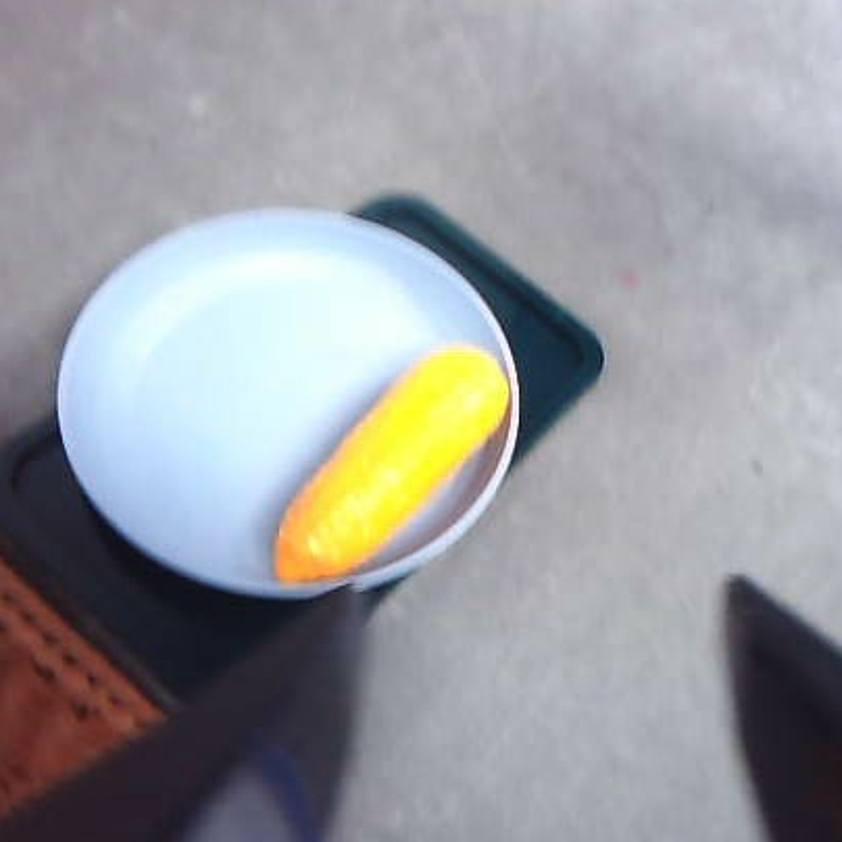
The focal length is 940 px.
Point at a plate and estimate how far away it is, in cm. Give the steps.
Pixel: (219, 378)
Edge pixels: (60, 438), (516, 368)
Size in the image = sqrt((516 - 60)**2 + (438 - 368)**2) = 461 px
Actual size ~ 20.2 cm
Distance = focal length * actual size / size in the image = 940 * 20.2 / 461 = 41.2 cm
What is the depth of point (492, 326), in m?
0.479
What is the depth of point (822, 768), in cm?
8.8
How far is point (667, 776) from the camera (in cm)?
40.7
